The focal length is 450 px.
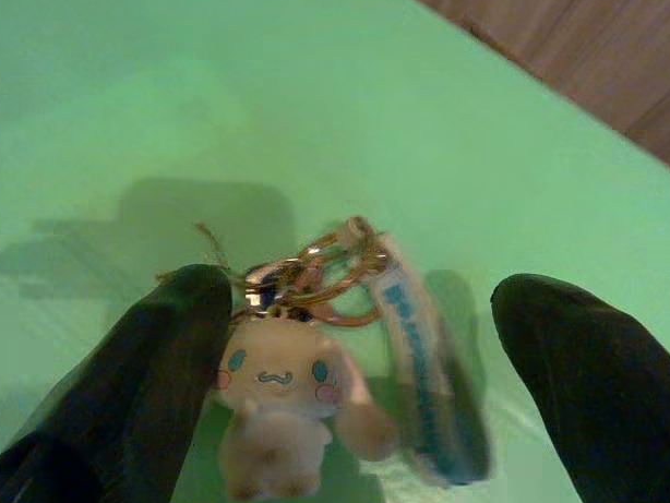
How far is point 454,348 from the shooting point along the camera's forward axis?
118 mm

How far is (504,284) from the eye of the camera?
9.8 cm

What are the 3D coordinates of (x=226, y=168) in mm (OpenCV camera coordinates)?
(-34, -26, 138)

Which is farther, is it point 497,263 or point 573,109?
point 573,109

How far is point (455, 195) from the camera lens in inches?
5.50

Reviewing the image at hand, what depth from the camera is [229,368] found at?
3.92 inches

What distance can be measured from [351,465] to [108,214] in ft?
0.31

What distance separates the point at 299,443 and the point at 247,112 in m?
0.10

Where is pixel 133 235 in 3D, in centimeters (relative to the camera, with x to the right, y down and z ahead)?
(-5.7, -0.5, 12.6)

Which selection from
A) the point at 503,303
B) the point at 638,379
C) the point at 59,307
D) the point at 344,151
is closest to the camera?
the point at 638,379

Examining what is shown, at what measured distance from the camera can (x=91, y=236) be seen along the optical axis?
125 mm

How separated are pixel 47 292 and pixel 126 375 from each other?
72mm

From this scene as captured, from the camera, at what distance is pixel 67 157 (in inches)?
5.28

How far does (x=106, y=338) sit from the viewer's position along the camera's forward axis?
0.07 metres

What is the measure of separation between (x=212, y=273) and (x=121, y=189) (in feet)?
0.18

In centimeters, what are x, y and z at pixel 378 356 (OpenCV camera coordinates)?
(1.2, 2.8, 11.8)

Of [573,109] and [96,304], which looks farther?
[573,109]

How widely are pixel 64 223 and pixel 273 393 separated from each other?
79 millimetres

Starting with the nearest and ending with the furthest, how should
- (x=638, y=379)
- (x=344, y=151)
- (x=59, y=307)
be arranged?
(x=638, y=379), (x=59, y=307), (x=344, y=151)

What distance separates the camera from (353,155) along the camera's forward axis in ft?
0.47

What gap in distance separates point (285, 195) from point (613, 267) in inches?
4.04

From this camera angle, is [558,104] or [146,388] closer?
[146,388]

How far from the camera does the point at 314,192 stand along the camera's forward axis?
0.14 m
